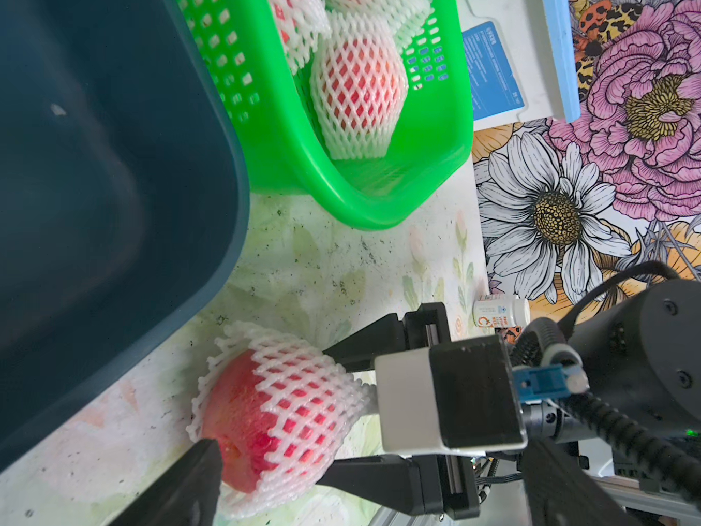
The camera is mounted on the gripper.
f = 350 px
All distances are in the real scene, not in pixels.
### How far is it from point [507, 215] over to point [307, 413]?
~67 cm

### Say which is more distant from the camera: point [490, 4] or point [33, 218].
point [490, 4]

### Of the two, point [394, 3] and point [119, 456], which one is farther back?
point [394, 3]

### how far is point [119, 456] from point [394, 3] in real life
~31 cm

### Is point [304, 469] at less than 7 cm from the camera? Return a boolean.
false

### Distance between point [304, 469] and point [33, 218] please
~14 cm

